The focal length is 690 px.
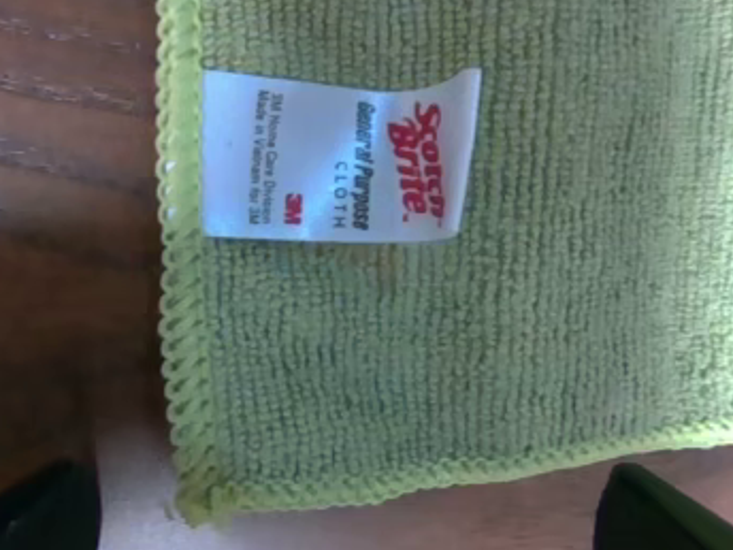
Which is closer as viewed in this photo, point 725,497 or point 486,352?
point 486,352

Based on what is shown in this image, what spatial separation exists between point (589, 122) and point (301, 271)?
48 millimetres

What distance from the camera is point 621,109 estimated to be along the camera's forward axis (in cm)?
10.3

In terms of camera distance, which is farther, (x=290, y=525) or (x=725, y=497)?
(x=725, y=497)

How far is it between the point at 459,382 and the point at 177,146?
0.051 metres

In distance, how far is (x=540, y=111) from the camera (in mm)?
99

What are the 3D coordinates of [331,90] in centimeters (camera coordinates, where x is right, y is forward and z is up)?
(-0.5, 8.9, 2.4)

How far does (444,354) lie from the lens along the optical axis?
100 millimetres

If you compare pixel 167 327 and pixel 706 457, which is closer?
pixel 167 327

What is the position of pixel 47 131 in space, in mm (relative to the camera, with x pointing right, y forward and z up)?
(-41, 86, 18)

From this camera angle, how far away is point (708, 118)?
0.351ft

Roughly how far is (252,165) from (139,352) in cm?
3.1

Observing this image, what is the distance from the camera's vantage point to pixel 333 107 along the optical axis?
0.294 feet

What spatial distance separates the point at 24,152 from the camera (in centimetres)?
8.6

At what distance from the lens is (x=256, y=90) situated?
0.086 metres

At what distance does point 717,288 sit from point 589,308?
0.077 feet

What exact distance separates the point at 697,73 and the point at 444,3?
4.2cm

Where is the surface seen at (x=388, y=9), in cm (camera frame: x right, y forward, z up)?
(0.3, 9.4, 3.6)

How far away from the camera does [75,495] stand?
8.9cm

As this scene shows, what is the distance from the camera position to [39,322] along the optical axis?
0.090 metres

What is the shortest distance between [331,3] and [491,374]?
0.184 feet
